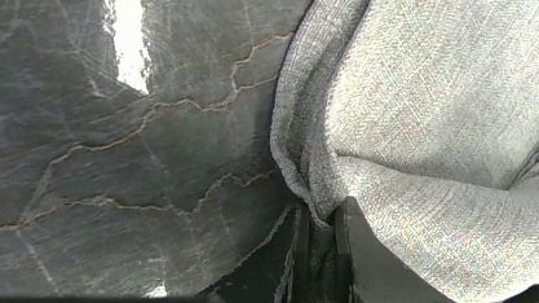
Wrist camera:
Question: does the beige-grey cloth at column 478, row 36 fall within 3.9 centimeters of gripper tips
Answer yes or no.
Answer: No.

